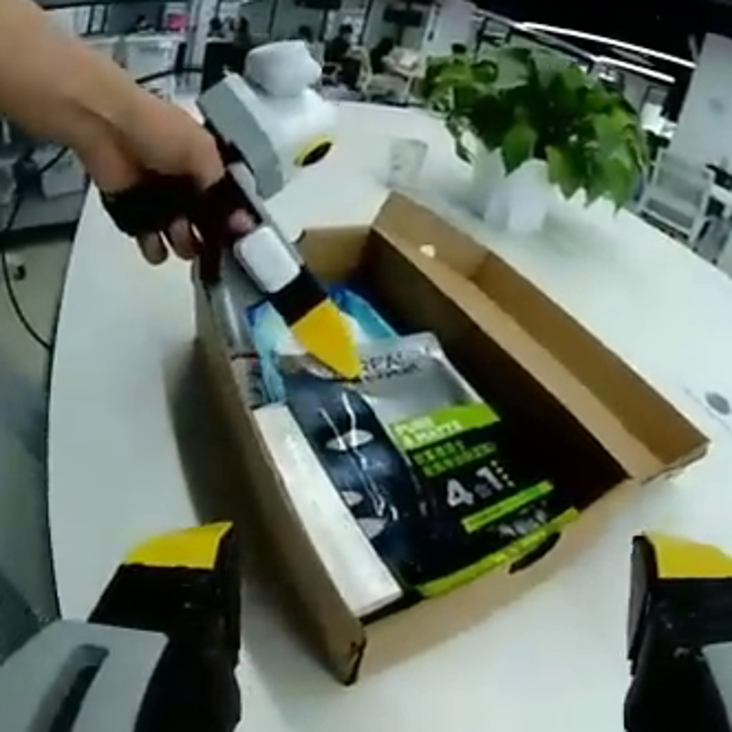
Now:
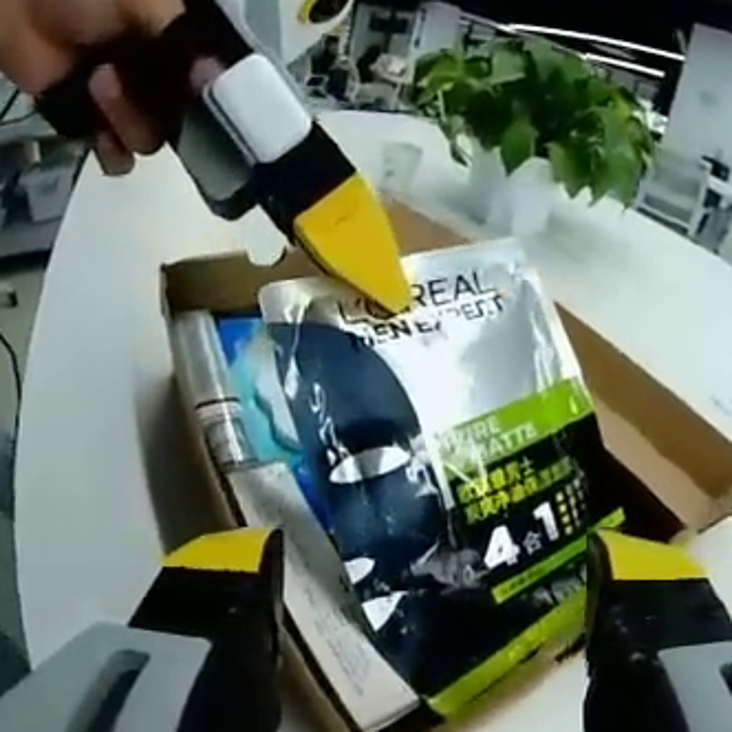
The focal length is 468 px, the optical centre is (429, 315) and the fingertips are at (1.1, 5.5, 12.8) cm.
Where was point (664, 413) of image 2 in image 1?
[625, 387]
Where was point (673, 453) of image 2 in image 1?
[629, 420]
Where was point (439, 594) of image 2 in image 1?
[417, 519]
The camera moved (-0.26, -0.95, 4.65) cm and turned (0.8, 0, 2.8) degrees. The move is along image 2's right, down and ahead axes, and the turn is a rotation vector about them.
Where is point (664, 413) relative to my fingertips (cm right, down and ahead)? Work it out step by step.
In image 1: (625, 387)
Lens distortion: too large to triangulate
Estimated depth ~ 31.3 cm
Right of the camera ~ 17.6 cm
Down from the camera ~ 7.3 cm
Offset = (right, down, depth) - fingertips = (17.6, 7.3, 31.3) - (1.1, 5.5, 12.8) = (16.5, 1.8, 18.5) cm
If I closed now, would that point be between the fingertips? no
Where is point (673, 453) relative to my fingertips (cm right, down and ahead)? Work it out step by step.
In image 1: (629, 420)
Lens distortion: too large to triangulate
Estimated depth ~ 30.2 cm
Right of the camera ~ 18.1 cm
Down from the camera ~ 10.2 cm
Offset = (right, down, depth) - fingertips = (18.1, 10.2, 30.2) - (1.1, 5.5, 12.8) = (17.0, 4.7, 17.4) cm
If I closed now, would that point be between the fingertips? no
